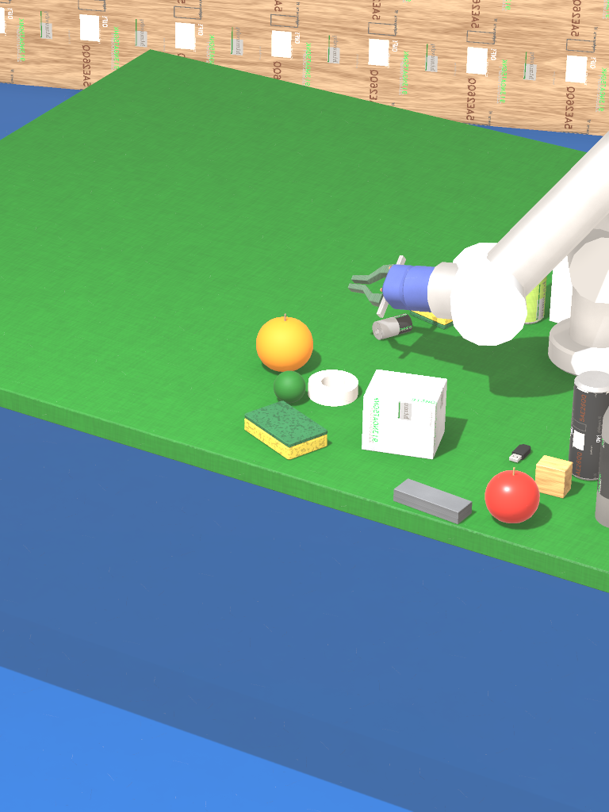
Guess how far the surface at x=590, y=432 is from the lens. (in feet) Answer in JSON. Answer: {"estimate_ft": 11.7}
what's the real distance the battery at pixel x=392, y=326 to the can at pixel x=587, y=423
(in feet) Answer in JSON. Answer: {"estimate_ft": 1.5}
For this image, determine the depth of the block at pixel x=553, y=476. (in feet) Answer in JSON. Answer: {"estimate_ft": 11.6}
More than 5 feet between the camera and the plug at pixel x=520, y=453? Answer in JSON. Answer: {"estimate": true}
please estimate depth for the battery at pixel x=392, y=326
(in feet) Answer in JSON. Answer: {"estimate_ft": 12.8}
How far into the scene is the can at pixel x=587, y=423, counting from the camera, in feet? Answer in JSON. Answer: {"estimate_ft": 11.7}
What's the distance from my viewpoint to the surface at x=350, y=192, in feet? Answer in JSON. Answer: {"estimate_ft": 14.2}
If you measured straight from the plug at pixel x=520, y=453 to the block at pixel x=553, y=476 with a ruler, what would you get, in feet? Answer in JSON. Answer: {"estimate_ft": 0.3}
